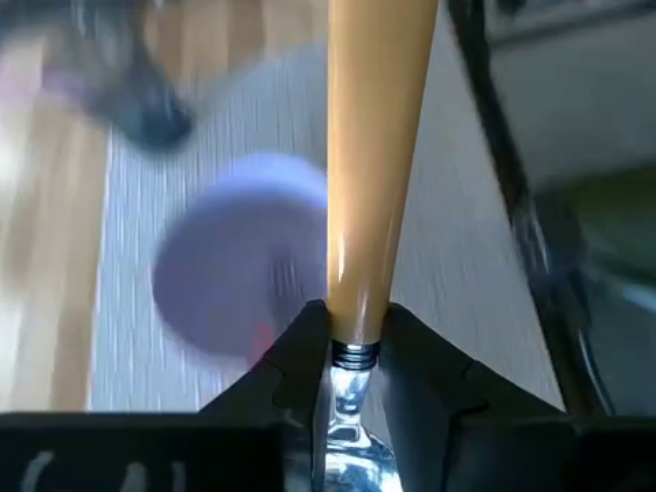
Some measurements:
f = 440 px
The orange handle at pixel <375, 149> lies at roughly 8.4 cm from the camera.
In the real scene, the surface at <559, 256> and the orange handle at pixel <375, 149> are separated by 27.8 cm, point to point.
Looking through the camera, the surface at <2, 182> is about 48.7 cm away.
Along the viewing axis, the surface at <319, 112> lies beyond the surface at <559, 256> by 12.5 cm.
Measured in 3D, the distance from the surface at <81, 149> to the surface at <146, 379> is 27.4 cm.
